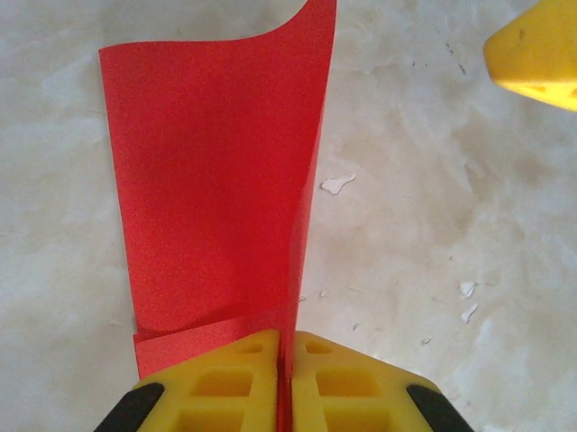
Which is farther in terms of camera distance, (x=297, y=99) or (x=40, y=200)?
(x=297, y=99)

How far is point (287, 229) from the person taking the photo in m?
0.12

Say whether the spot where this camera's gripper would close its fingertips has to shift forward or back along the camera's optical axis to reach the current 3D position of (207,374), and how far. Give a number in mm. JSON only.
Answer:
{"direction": "back", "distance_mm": 24}

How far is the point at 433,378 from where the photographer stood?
0.13 metres

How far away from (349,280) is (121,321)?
7.9cm

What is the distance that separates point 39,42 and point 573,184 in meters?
0.26

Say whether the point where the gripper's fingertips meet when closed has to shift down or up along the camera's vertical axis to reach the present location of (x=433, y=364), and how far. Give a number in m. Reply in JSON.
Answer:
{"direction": "down", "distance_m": 0.021}

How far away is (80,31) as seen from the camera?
5.03 inches

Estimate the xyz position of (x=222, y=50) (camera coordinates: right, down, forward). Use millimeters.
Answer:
(-24, -66, 139)

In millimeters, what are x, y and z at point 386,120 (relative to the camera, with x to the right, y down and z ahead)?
(48, -46, 163)

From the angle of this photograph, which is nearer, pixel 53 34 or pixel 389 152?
pixel 53 34

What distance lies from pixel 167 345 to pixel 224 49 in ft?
0.36

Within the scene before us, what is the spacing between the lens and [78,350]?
10.0 centimetres

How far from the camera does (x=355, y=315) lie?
13.0 cm

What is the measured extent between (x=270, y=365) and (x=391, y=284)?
0.08 metres

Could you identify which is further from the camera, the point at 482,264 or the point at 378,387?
the point at 482,264

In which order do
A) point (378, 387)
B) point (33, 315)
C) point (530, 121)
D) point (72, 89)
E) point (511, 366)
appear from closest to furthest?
point (378, 387) → point (33, 315) → point (72, 89) → point (511, 366) → point (530, 121)

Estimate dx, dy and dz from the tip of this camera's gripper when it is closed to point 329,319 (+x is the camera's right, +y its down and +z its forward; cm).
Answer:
(1.6, 0.2, 3.3)

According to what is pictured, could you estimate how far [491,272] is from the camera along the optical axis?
0.517ft

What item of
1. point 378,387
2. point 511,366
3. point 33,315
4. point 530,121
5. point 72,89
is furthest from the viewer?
point 530,121

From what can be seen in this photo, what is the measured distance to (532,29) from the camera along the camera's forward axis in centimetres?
10.5

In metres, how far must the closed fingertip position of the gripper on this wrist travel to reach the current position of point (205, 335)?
0.03

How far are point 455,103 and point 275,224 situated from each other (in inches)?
5.02

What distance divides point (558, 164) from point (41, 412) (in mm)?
255

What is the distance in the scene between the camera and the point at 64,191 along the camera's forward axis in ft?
0.36

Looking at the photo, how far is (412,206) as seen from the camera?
0.15 metres

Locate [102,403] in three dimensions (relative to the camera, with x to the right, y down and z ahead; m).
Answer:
(-0.050, 0.052, 0.098)
